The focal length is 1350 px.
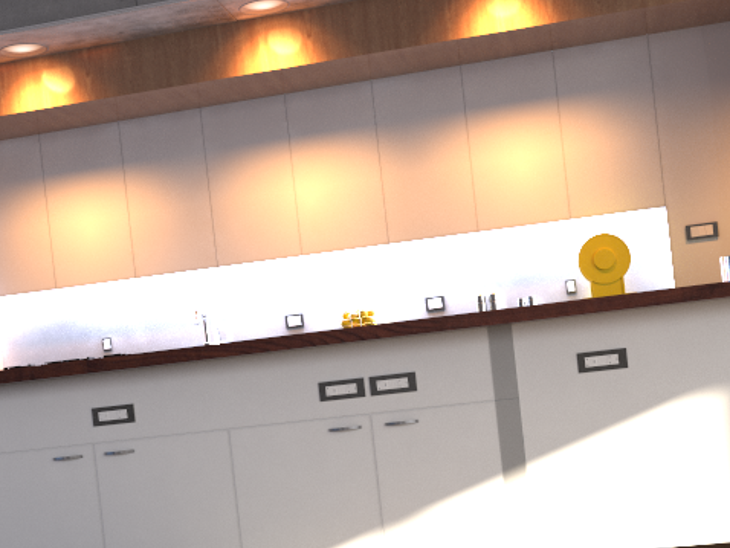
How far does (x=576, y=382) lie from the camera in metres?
4.62

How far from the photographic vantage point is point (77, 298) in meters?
7.97

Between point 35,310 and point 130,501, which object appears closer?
point 130,501

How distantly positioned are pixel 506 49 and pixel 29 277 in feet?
9.69

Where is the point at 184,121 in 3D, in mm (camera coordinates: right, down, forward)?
(-1022, -853, 7687)

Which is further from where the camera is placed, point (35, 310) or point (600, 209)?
point (35, 310)

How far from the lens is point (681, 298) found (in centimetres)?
447

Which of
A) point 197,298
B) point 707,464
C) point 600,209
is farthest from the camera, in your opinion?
point 197,298

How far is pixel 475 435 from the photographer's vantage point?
4654 millimetres

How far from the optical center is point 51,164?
7799 millimetres

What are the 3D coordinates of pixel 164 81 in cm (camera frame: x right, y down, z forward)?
(-105, -100, 715)

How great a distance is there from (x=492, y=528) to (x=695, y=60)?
3.52m

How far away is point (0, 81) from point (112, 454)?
3150 mm

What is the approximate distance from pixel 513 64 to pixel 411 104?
1.89 feet

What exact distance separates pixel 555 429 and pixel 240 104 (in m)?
3.62

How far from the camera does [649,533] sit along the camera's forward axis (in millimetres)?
4542

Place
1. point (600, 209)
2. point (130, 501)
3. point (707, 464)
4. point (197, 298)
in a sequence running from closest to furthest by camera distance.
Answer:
point (707, 464)
point (130, 501)
point (600, 209)
point (197, 298)

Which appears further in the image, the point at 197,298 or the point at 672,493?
the point at 197,298

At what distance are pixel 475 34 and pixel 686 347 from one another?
279 cm

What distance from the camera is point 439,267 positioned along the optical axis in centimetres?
763

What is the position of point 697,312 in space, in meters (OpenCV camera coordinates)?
(1.10, 0.13, 4.57)

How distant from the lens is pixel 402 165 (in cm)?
747

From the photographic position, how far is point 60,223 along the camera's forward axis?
25.5ft
